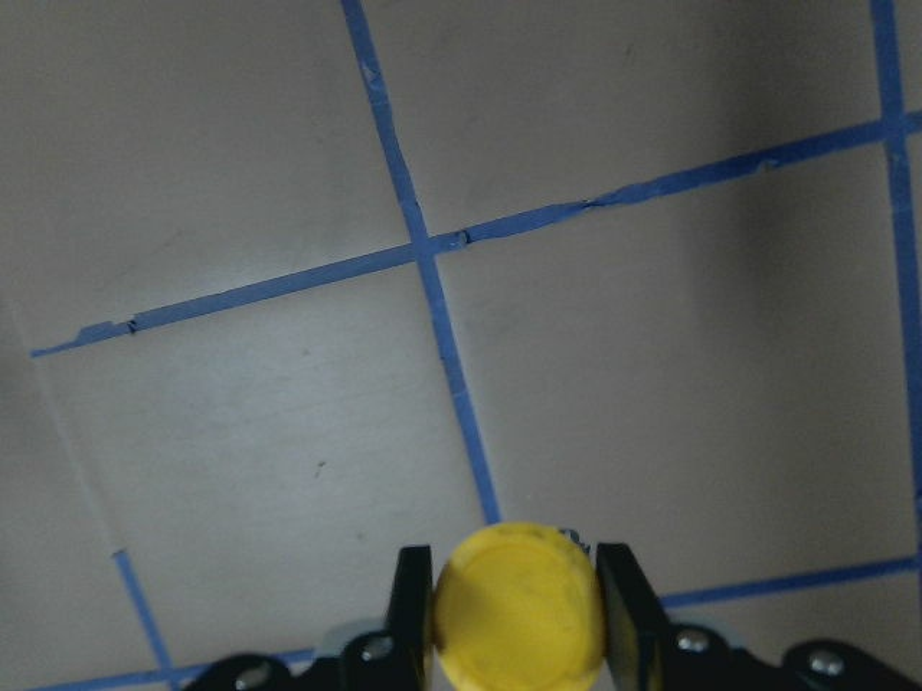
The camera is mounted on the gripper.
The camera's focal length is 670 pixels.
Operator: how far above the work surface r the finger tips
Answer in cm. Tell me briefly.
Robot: The fingertips are 21.8 centimetres off the work surface.
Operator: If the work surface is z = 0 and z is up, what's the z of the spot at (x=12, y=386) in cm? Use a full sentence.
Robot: Measured up from the work surface, the spot at (x=12, y=386) is at 0.0 centimetres.
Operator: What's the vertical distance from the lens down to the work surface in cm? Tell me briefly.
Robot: The camera is 35.5 centimetres above the work surface.
